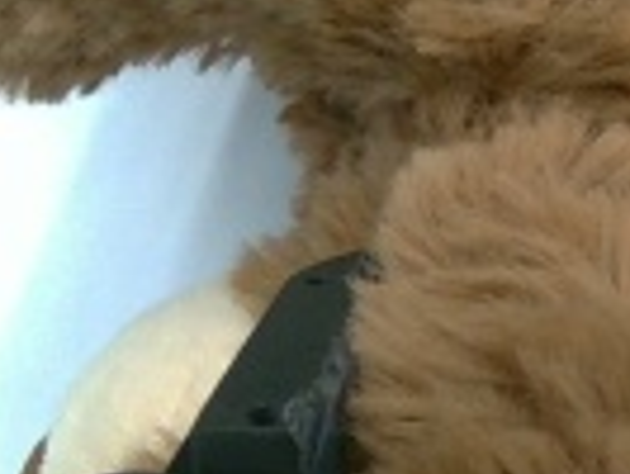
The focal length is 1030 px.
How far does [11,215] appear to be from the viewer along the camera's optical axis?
0.24 meters

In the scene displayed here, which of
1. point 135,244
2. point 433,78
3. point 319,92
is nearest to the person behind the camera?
point 433,78

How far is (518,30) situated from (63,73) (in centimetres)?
7.0

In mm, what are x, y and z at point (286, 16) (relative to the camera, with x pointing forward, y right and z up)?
(117, -3, 24)

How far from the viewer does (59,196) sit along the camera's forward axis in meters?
0.24

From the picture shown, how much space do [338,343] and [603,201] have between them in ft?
0.09

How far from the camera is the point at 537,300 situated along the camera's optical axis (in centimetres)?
8.5

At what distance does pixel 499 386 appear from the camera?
8.2 centimetres

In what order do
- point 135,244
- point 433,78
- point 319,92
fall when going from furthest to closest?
point 135,244
point 319,92
point 433,78

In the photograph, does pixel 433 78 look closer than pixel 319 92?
Yes

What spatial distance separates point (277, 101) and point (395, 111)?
0.399 ft

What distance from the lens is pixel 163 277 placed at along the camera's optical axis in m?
0.22

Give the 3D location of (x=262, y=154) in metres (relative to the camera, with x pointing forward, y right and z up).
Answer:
(0.232, -0.010, 0.018)

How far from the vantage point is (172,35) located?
133 millimetres

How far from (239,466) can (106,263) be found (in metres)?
0.16

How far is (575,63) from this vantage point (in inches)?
4.00

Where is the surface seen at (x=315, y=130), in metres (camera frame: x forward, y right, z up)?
(0.136, 0.001, 0.014)

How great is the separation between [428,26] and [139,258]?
133 mm

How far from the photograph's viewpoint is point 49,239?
23.3 cm

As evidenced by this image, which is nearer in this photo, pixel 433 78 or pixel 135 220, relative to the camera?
pixel 433 78

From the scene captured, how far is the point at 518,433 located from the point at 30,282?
166 millimetres

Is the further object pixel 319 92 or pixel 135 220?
pixel 135 220

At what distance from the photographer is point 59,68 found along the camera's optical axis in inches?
5.70
